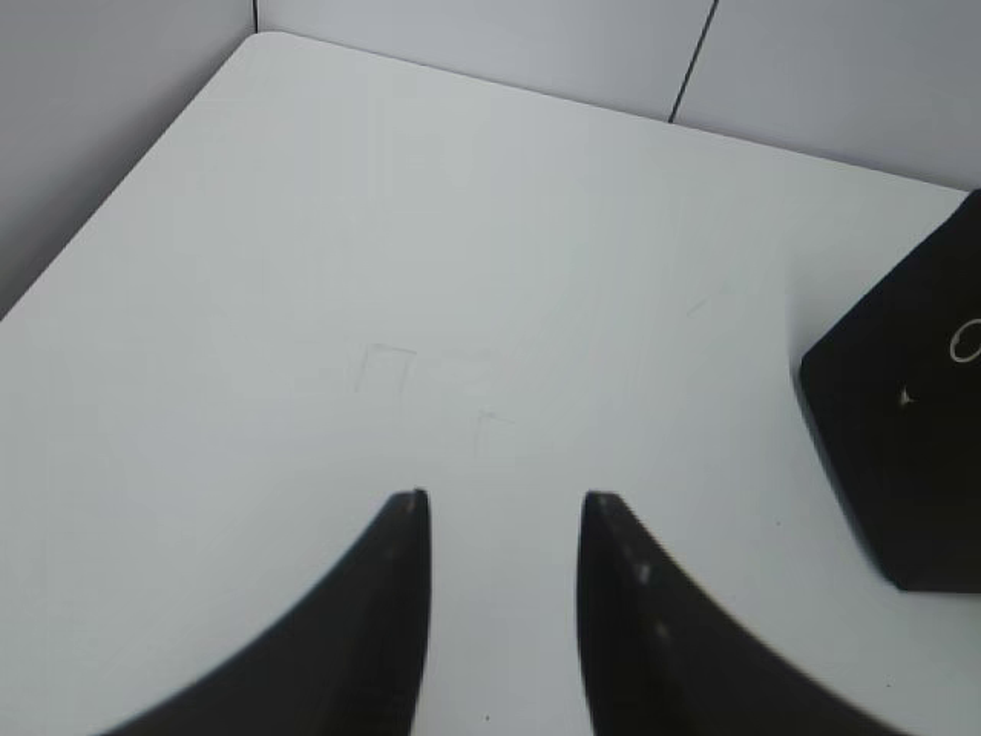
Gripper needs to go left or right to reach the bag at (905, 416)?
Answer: right
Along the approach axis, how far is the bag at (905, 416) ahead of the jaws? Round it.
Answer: 9 in
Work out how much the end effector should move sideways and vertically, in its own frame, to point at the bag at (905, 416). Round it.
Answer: right by 8 in, then down by 4 in
